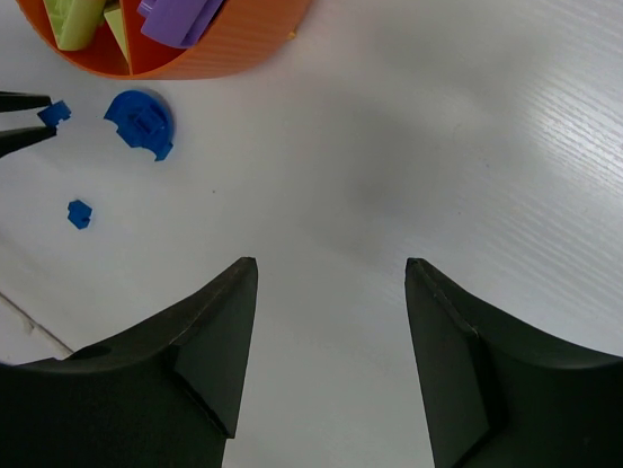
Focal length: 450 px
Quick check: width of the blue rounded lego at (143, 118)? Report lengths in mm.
51mm

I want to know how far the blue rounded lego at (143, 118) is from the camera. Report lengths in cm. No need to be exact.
32cm

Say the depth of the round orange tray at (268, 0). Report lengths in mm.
205mm

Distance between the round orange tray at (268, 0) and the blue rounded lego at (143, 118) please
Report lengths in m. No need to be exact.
0.16m

